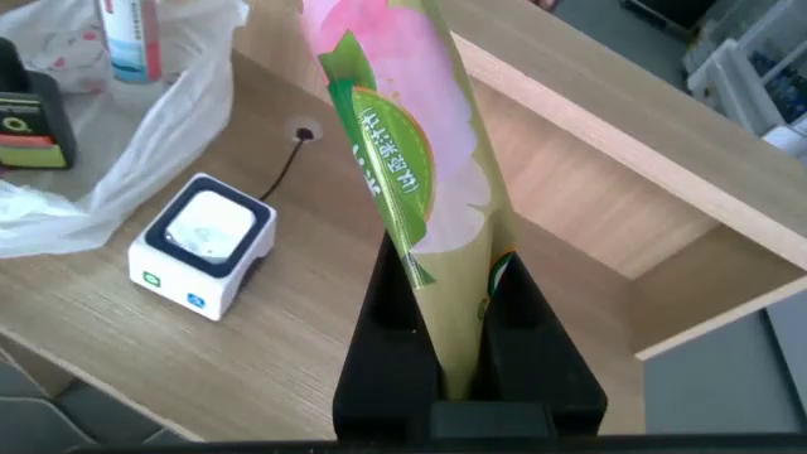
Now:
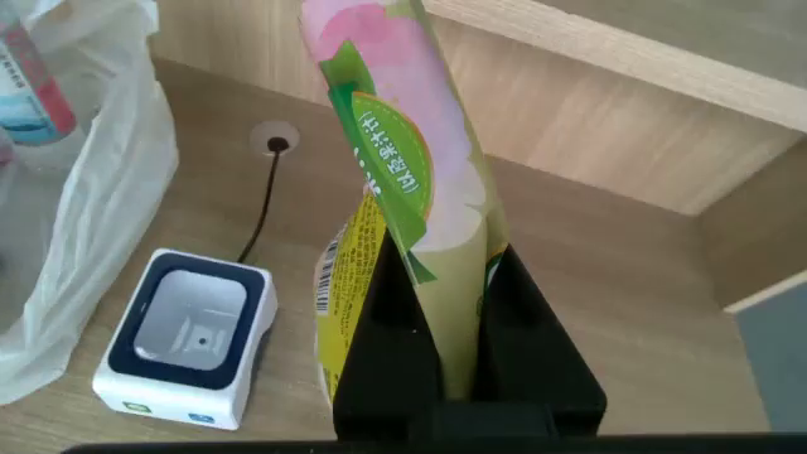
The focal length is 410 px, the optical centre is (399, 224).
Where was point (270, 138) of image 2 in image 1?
[300, 127]
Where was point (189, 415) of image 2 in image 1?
[188, 295]
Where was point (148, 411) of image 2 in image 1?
[157, 286]
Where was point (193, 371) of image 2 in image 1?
[202, 261]
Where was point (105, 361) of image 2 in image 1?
[141, 237]
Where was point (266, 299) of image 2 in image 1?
[268, 229]
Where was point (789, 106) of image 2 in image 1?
[668, 175]
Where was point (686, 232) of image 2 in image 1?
[622, 290]
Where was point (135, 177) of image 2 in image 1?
[196, 121]
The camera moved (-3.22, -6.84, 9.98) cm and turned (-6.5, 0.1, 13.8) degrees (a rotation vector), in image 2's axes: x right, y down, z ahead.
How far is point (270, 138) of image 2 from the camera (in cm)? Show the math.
Same point in image 1: (300, 127)
Lens distortion: small
Without the rotation = (300, 127) rotated by (6.5, -0.1, -13.8) degrees = (270, 105)
Shift in y = 105 - 138 = -33 px
Pixels from centre = 105 - 224 = -119 px
Depth = (focal length * move down - pixels from centre * move ahead) / shift = (410 * (-6.84) - (-119) * 9.98) / (-33) = (-2804.4 - (-1187.62)) / (-33) = -1616.78 / (-33) = 49.0 cm
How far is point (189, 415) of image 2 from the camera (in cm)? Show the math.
Same point in image 1: (188, 295)
Lens distortion: small
Without the rotation = (188, 295) rotated by (6.5, -0.1, -13.8) degrees = (208, 295)
Shift in y = 295 - 415 = -120 px
Pixels from centre = 295 - 224 = 71 px
Depth = (focal length * move down - pixels from centre * move ahead) / shift = (410 * (-6.84) - 71 * 9.98) / (-120) = (-2804.4 - 708.58) / (-120) = -3512.98 / (-120) = 29.3 cm
